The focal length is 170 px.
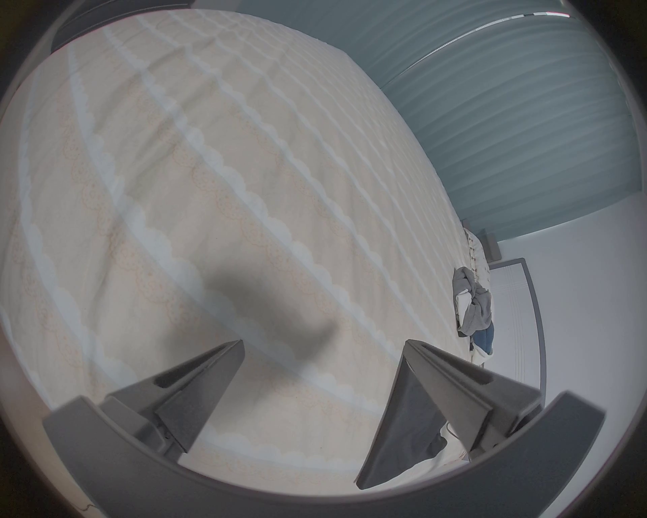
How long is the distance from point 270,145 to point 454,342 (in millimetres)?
628

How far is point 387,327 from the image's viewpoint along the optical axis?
210 mm

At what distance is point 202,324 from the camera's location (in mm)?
92

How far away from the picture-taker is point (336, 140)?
0.237 meters

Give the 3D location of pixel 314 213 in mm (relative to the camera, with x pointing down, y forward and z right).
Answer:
(-46, 175, -8)

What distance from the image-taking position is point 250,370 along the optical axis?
0.336 feet

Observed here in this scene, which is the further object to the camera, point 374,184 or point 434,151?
point 434,151

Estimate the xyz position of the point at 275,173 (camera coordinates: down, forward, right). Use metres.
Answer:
(-0.082, 0.155, -0.046)

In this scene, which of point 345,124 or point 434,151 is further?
point 434,151

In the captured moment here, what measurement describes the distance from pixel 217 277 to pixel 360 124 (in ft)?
1.313

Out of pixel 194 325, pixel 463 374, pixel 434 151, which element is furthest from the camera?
pixel 434 151

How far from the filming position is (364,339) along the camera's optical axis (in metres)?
0.179

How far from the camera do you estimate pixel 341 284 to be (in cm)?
17.5

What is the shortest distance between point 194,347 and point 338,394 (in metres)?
0.133

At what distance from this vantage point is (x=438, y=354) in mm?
67

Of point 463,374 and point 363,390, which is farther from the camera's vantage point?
point 363,390

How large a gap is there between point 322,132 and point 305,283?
0.716 feet

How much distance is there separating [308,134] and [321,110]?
0.091 meters

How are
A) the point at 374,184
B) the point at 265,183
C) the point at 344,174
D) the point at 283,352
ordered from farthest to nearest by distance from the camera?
the point at 374,184 → the point at 344,174 → the point at 265,183 → the point at 283,352

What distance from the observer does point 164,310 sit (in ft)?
0.261

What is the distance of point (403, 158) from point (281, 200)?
0.489 meters

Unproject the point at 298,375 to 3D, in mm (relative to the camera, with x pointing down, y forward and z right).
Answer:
(92, 123, -19)

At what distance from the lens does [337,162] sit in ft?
0.733
